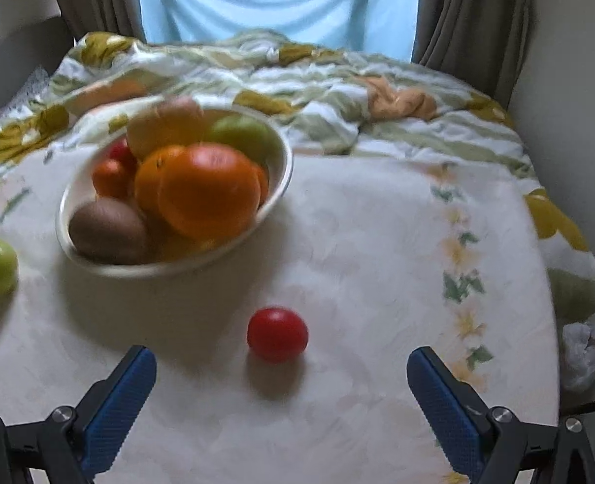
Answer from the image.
Query: Compute the norm of the vector from the bowl at column 281, row 174 to the small red fruit at column 278, row 332. [inches]
Result: Around 4.4 inches
Query: distance camera the small red fruit at column 278, row 332
[inches]
Result: Around 5.9 inches
Query: Which object, the bowl at column 281, row 174 or the spot at pixel column 279, row 366, has more distance to the camera?
Result: The bowl at column 281, row 174
Query: If I'm looking through this camera, how far away is the spot at pixel column 105, row 194, in inches?
Result: Around 8.4 inches
Query: Which has the lower depth value, the spot at pixel column 380, row 73 or the spot at pixel column 196, row 353?
Result: The spot at pixel column 196, row 353
